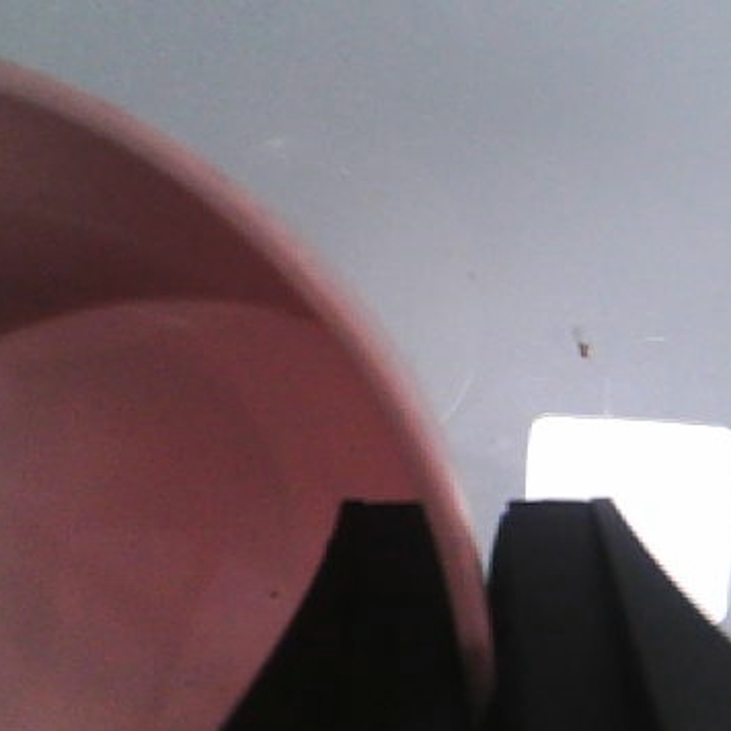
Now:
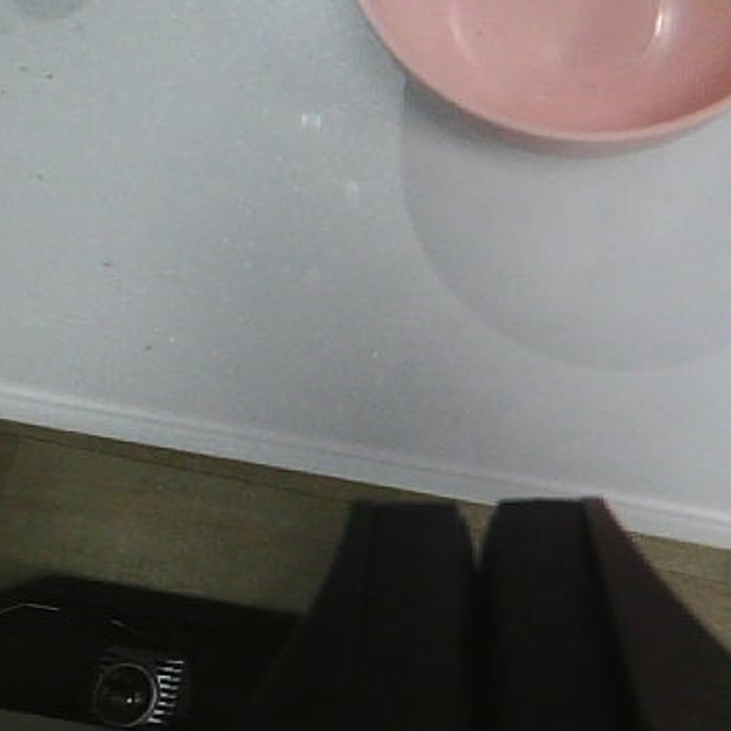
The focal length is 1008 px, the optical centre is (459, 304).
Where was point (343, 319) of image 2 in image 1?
out of view
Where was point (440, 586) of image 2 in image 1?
on the gripper
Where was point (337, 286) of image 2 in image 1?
out of view
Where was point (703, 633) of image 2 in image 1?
on the gripper
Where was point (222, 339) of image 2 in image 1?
out of view
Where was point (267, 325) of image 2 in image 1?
out of view
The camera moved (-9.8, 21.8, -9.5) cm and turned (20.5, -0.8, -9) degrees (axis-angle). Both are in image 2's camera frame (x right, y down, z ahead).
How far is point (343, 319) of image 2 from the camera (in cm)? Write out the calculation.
In image 1: out of view, so can't triangulate
Depth by eye ≈ 30.3 cm
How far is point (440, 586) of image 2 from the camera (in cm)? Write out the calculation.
In image 1: it moves with the camera, so can't triangulate
Depth by eye ≈ 9.2 cm
